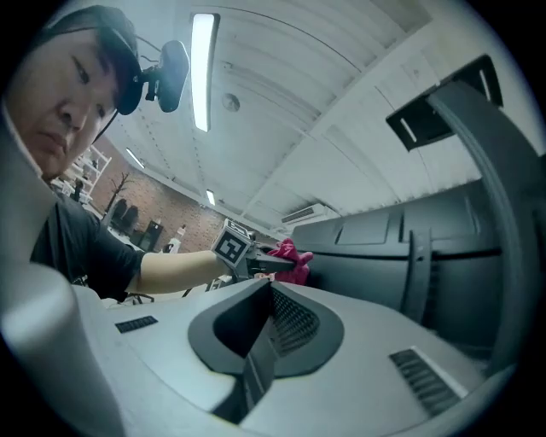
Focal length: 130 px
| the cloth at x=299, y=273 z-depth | 12 in |
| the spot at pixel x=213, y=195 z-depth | 122 in |
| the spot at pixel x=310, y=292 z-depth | 3 in |
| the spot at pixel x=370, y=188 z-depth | 60 in |
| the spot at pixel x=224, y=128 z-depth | 59 in |
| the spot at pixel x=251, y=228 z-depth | 168 in |
